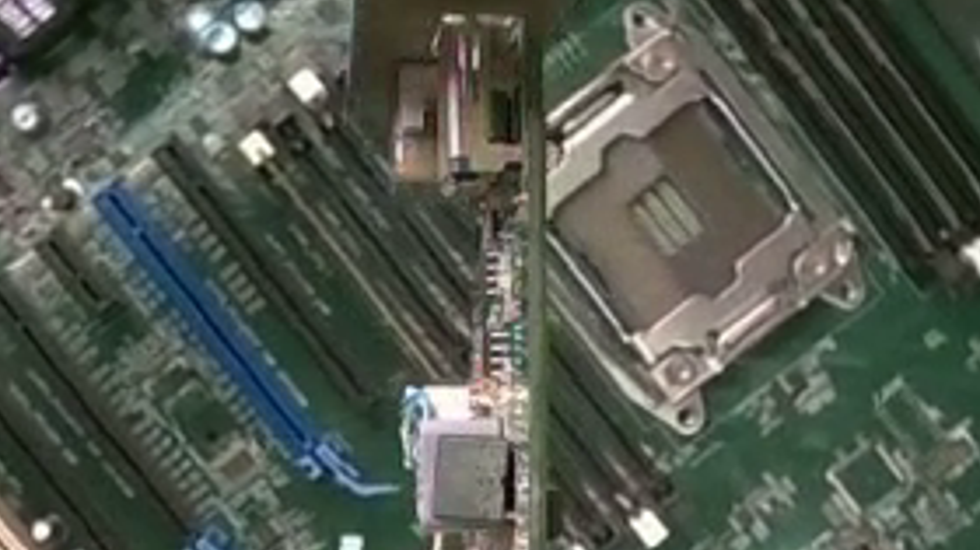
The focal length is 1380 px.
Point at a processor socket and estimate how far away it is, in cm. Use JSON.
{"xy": [701, 232], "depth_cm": 37.8}
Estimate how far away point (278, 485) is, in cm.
38.4
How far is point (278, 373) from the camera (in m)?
0.382
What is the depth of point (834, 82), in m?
0.375
